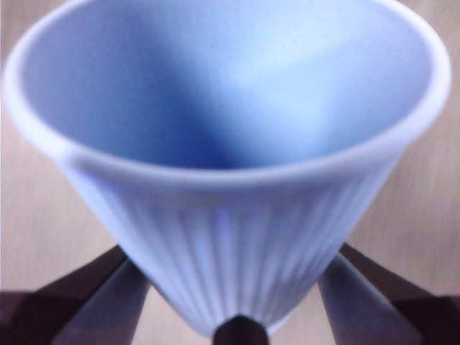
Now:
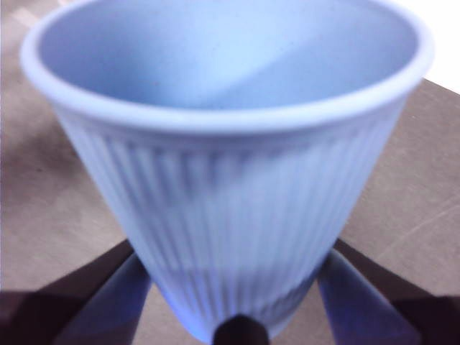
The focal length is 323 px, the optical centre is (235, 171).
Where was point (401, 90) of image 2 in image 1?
moved
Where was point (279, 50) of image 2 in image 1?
out of view
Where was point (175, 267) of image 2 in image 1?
moved
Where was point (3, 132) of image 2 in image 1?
out of view
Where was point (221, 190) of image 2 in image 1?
moved
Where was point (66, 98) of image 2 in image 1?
moved
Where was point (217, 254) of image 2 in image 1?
moved
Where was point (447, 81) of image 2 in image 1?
out of view
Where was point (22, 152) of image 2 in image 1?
out of view
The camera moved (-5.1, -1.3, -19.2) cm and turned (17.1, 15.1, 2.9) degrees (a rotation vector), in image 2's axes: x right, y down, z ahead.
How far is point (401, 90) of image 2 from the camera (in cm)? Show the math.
Match in image 1: it moved, so can't triangulate
Depth by eye ≈ 5.0 cm
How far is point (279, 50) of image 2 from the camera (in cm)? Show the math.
Match in image 1: out of view, so can't triangulate
Depth by eye ≈ 10.4 cm
